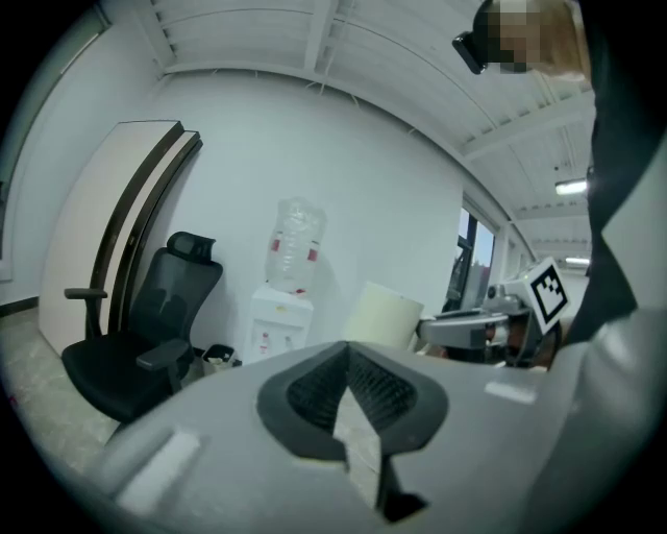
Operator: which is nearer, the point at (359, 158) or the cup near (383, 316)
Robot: the cup near (383, 316)
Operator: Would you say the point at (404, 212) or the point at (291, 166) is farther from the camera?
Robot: the point at (404, 212)
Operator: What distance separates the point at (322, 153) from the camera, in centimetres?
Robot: ~109.2 cm
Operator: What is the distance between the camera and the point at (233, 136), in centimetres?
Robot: ~88.5 cm
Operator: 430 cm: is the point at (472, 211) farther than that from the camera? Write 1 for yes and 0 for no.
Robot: 0
